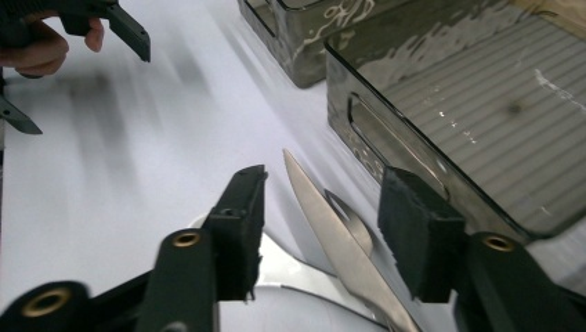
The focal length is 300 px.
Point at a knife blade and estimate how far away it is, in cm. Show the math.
Pixel: (361, 278)
Edge pixels: (328, 256), (354, 238)
Span in the image = √((354 - 328)² + (256 - 238)²) = 32 px
Actual span ≈ 1.8 cm
Distance = focal length · actual span / span in the image = 300 · 1.8 / 32 = 16.9 cm
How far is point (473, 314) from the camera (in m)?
0.07
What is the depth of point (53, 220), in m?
0.23
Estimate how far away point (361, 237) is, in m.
0.19
